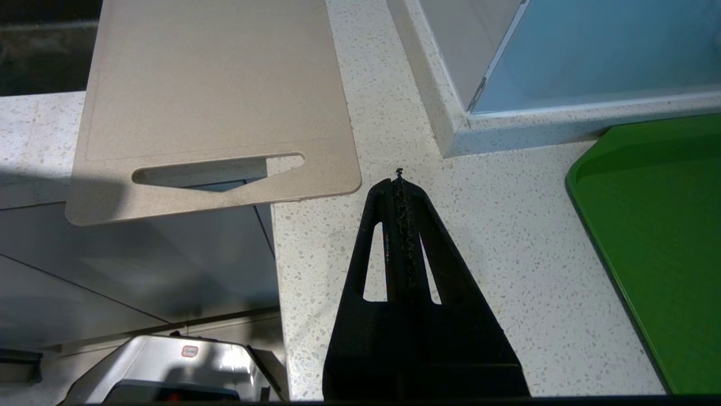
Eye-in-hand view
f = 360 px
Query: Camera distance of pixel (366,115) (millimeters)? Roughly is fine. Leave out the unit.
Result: 383
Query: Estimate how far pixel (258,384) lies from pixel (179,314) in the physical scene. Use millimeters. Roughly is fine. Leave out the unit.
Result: 288
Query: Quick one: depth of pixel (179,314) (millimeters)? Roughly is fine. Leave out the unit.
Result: 965
